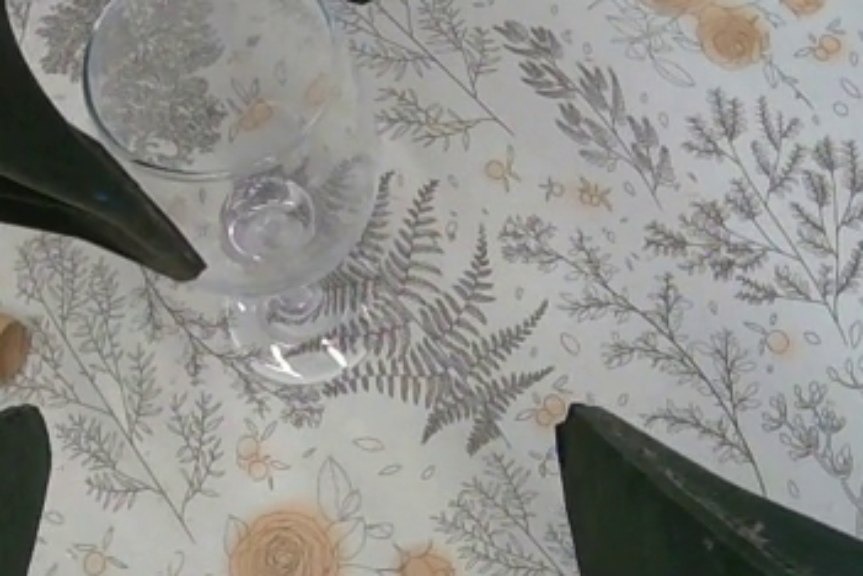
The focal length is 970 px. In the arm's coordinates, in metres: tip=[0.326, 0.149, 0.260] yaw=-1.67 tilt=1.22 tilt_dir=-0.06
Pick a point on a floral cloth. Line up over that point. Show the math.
Floral cloth: pixel (721, 48)
Going straight down, the gripper lands at: (365, 565)
Offset right in the image ≈ 0.162 m
Offset up in the image ≈ 0.222 m
Image right, in the arm's axes = (cos(yaw), sin(yaw)) = (cos(-1.67), sin(-1.67)) = (-0.099, -0.995)
Image up, in the arm's axes = (-sin(yaw), cos(yaw)) = (0.995, -0.099)
Move = offset right × image right + offset up × image up = 0.162 × (-0.099, -0.995) + 0.222 × (0.995, -0.099) = (0.205, -0.183) m
New position = tip + move = (0.326, 0.149) + (0.205, -0.183) = (0.531, -0.034) m
Length of the move = √(0.205² + (-0.183)²) = 0.275 m
Lined up before the move (within 0.02 m)? 0.275 ≥ 0.02, so no
